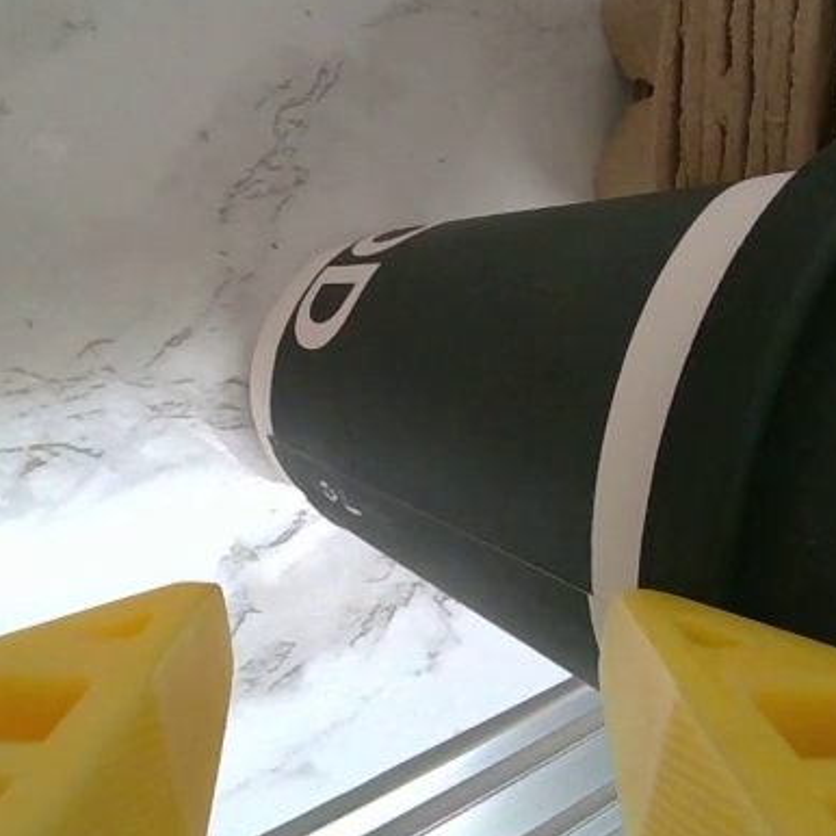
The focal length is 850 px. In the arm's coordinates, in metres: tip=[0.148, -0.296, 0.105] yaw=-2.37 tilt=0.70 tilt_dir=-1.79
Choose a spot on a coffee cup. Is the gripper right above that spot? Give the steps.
Coffee cup: at (523, 395)
Going straight down, the gripper lands at: (154, 458)
Offset right in the picture ≈ 0.019 m
Offset up in the picture ≈ 0.024 m
Picture right, in the arm's axes = (cos(yaw), sin(yaw)) = (cos(-2.37), sin(-2.37)) = (-0.717, -0.697)
Picture up, in the arm's axes = (-sin(yaw), cos(yaw)) = (0.697, -0.717)
Move = offset right · picture right + offset up · picture up = 0.019 · (-0.717, -0.697) + 0.024 · (0.697, -0.717) = (0.003, -0.030) m
Target = tip + move = (0.148, -0.296) + (0.003, -0.030) = (0.151, -0.326) m
Length of the move = √(0.003² + (-0.030)²) = 0.030 m
Lined up (within 0.02 m)? 0.030 ≥ 0.02, so no
